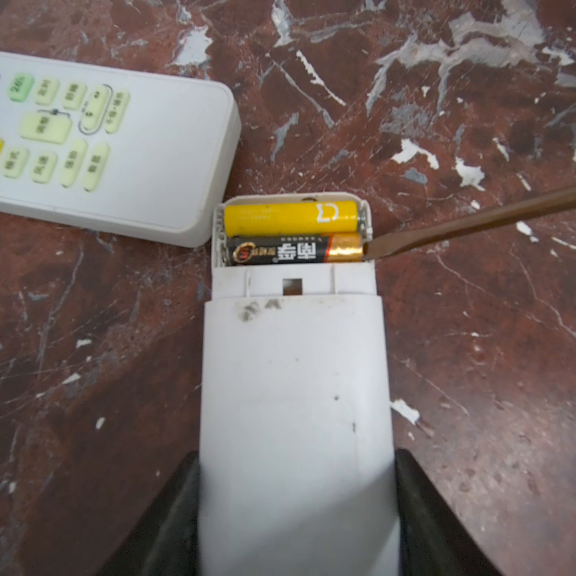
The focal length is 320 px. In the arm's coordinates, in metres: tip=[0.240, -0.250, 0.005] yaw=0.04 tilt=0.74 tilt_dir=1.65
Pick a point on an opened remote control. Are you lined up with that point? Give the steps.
Opened remote control: pixel (293, 373)
Where the gripper would land if it went straight down: (300, 473)
Error right in the picture ≈ -0.001 m
Error up in the picture ≈ 0.026 m
Picture right, in the arm's axes = (cos(yaw), sin(yaw)) = (cos(0.04), sin(0.04)) = (0.999, 0.040)
Picture up, in the arm's axes = (-sin(yaw), cos(yaw)) = (-0.040, 0.999)
Move = error right × picture right + error up × picture up = -0.001 × (0.999, 0.040) + 0.026 × (-0.040, 0.999) = (-0.002, 0.026) m
Target = tip + move = (0.240, -0.250) + (-0.002, 0.026) = (0.238, -0.224) m
Length of the move = √((-0.002)² + 0.026²) = 0.026 m
Lined up (within 0.02 m)? 0.026 ≥ 0.02, so no
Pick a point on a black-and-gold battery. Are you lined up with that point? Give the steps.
Black-and-gold battery: pixel (293, 250)
Where the gripper would land if it went straight down: (300, 473)
Error right in the picture ≈ -0.002 m
Error up in the picture ≈ 0.061 m
Picture right, in the arm's axes = (cos(yaw), sin(yaw)) = (cos(0.04), sin(0.04)) = (0.999, 0.040)
Picture up, in the arm's axes = (-sin(yaw), cos(yaw)) = (-0.040, 0.999)
Move = error right × picture right + error up × picture up = -0.002 × (0.999, 0.040) + 0.061 × (-0.040, 0.999) = (-0.004, 0.061) m
Target = tip + move = (0.240, -0.250) + (-0.004, 0.061) = (0.236, -0.189) m
Length of the move = √((-0.004)² + 0.061²) = 0.061 m
Lined up (within 0.02 m)? 0.061 ≥ 0.02, so no
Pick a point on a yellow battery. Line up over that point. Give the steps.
Yellow battery: pixel (291, 215)
Where the gripper would land if it went straight down: (300, 473)
Error right in the picture ≈ -0.002 m
Error up in the picture ≈ 0.071 m
Picture right, in the arm's axes = (cos(yaw), sin(yaw)) = (cos(0.04), sin(0.04)) = (0.999, 0.040)
Picture up, in the arm's axes = (-sin(yaw), cos(yaw)) = (-0.040, 0.999)
Move = error right × picture right + error up × picture up = -0.002 × (0.999, 0.040) + 0.071 × (-0.040, 0.999) = (-0.005, 0.071) m
Target = tip + move = (0.240, -0.250) + (-0.005, 0.071) = (0.235, -0.179) m
Length of the move = √((-0.005)² + 0.071²) = 0.071 m
Lined up already (within 0.02 m)? 0.071 ≥ 0.02, so no
